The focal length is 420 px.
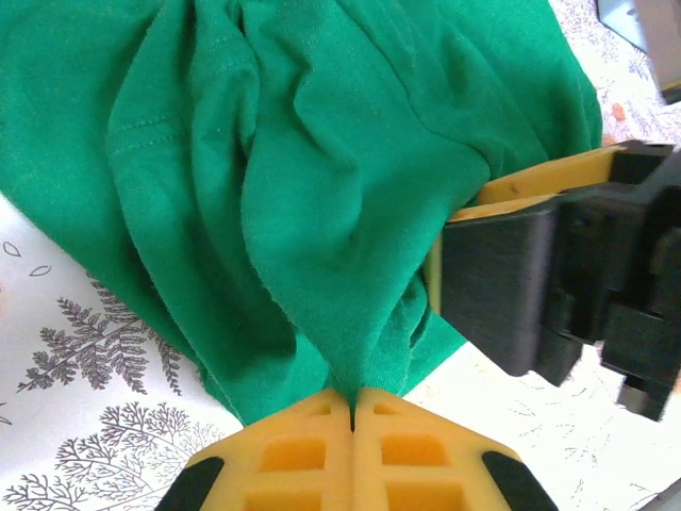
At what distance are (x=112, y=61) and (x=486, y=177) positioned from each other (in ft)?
0.61

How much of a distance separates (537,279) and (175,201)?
0.441 feet

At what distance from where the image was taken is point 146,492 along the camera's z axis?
0.15m

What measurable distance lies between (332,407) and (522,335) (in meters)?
0.08

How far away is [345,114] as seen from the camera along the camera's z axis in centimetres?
20.7

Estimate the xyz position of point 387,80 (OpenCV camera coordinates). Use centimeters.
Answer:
(2.4, -9.7, 22.9)

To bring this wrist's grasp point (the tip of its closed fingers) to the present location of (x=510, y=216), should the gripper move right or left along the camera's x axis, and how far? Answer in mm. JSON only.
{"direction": "right", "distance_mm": 46}

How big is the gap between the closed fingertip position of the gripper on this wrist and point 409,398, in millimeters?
130

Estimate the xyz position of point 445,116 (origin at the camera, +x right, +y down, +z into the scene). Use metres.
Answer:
(0.059, -0.081, 0.241)

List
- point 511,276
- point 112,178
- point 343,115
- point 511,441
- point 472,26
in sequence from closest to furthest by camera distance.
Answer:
point 511,276 → point 112,178 → point 343,115 → point 511,441 → point 472,26

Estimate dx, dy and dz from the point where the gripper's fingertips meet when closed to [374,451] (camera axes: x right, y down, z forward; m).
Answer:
(0.003, -0.004, -0.029)

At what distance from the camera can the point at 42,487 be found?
140 millimetres

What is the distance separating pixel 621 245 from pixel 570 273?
0.02 meters

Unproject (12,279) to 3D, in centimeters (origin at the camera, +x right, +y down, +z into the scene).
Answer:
(-12.1, 0.8, 15.0)

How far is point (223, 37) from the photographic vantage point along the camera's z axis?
0.18 metres

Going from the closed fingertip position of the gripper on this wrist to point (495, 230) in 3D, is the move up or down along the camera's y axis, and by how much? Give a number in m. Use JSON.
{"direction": "up", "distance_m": 0.042}

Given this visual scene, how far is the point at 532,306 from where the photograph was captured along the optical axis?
0.416ft

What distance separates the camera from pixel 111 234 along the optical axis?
16.2 centimetres

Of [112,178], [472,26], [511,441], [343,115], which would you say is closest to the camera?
[112,178]

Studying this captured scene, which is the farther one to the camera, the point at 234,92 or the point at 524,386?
the point at 524,386

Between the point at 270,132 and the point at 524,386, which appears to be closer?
the point at 270,132

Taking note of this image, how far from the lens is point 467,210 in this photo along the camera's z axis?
0.15 metres

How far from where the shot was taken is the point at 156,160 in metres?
0.17

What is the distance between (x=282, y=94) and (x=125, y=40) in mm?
70

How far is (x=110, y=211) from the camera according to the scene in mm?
163

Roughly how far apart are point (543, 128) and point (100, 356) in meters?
0.28

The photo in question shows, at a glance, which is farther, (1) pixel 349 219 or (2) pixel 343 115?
(2) pixel 343 115
